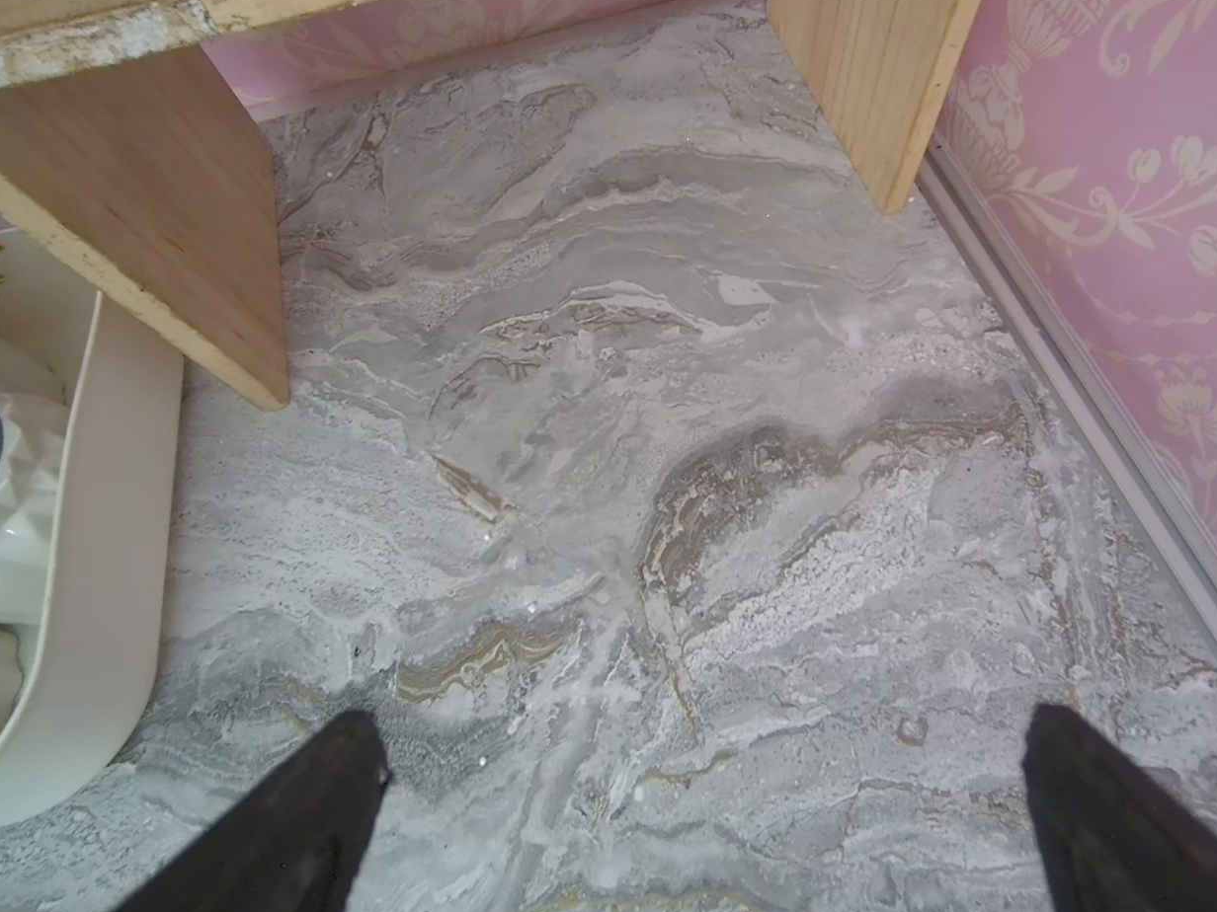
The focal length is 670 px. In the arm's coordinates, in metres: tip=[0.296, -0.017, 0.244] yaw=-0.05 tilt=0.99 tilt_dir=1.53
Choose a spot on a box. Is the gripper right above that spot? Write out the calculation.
Box: pixel (104, 556)
Spot straight below the gripper: (703, 775)
Error right in the picture ≈ -0.259 m
Error up in the picture ≈ 0.072 m
Picture right, in the arm's axes = (cos(yaw), sin(yaw)) = (cos(-0.05), sin(-0.05)) = (0.999, -0.050)
Picture up, in the arm's axes = (-sin(yaw), cos(yaw)) = (0.050, 0.999)
Move = error right * picture right + error up * picture up = -0.259 * (0.999, -0.050) + 0.072 * (0.050, 0.999) = (-0.255, 0.085) m
Target = tip + move = (0.296, -0.017) + (-0.255, 0.085) = (0.041, 0.068) m
Length of the move = sqrt((-0.255)^2 + 0.085^2) = 0.269 m
Lined up (within 0.02 m)? 0.269 >= 0.02, so no
